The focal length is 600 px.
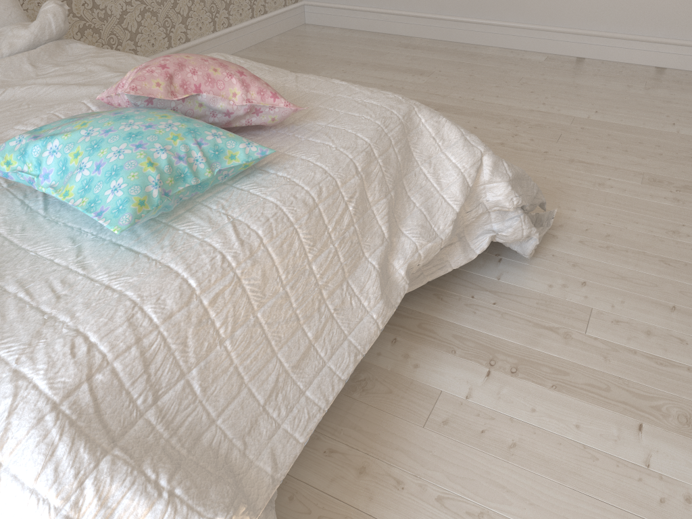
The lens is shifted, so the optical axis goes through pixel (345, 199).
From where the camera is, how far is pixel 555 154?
2364 mm

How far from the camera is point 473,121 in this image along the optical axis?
2.67m

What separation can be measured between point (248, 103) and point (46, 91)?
731 millimetres

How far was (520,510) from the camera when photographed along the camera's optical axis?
42.8 inches

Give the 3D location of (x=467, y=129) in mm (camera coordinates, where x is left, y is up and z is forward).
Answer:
(-530, 304, 2589)

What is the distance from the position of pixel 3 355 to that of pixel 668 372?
1341mm

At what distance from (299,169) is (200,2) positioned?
2458mm

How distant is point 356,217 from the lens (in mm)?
1225

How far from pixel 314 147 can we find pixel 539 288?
79cm

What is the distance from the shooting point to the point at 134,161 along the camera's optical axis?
966 mm

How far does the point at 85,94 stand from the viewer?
5.27 feet

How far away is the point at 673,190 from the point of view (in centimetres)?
210

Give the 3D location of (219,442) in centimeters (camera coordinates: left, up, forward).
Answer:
(18, -34, 85)

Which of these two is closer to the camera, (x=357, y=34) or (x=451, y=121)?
(x=451, y=121)

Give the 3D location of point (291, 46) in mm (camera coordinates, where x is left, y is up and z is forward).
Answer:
(341, 956, 3740)

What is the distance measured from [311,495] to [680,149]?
2.05 meters

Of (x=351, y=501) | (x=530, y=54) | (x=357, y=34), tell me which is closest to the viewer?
(x=351, y=501)

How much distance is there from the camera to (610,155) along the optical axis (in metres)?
2.35

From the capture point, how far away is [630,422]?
125 centimetres

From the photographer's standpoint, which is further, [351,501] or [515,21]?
[515,21]

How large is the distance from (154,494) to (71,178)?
20.5 inches

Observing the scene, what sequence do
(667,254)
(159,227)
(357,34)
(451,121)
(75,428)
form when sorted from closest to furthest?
1. (75,428)
2. (159,227)
3. (451,121)
4. (667,254)
5. (357,34)

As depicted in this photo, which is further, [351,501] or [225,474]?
[351,501]
